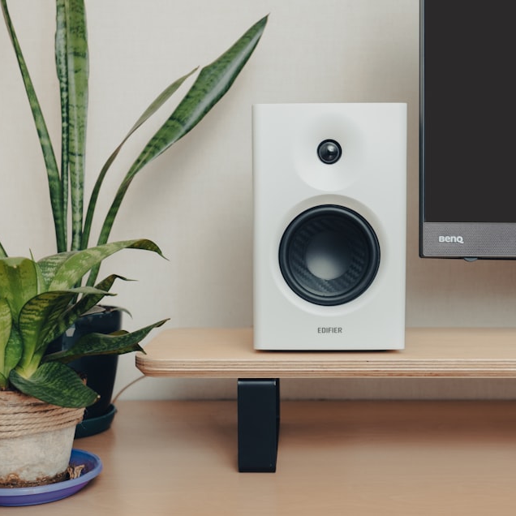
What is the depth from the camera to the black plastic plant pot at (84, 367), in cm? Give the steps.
Edge pixels: (96, 307), (87, 437)
True span across the view ≈ 16.9 cm
Apparent span = sqrt((96 - 87)^2 + (437 - 307)^2) = 130 px
Focal length ≈ 600 px
Depth = focal length * true span / apparent span = 600 * 16.9 / 130 = 78.0 cm
